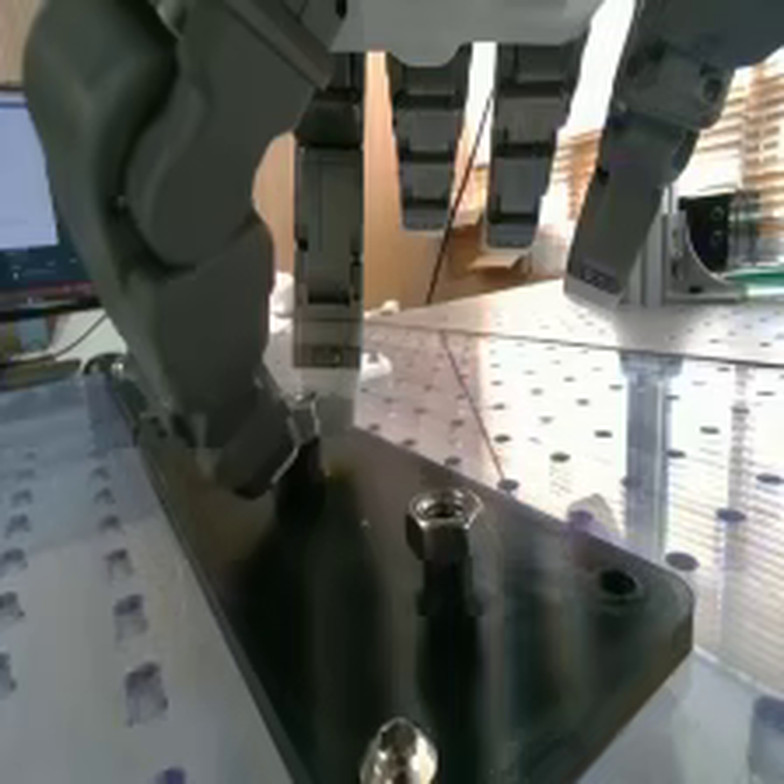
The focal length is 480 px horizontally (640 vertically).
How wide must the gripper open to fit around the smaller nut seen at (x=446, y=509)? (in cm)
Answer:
1.1 cm.
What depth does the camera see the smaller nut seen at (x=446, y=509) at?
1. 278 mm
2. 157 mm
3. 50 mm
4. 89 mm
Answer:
4
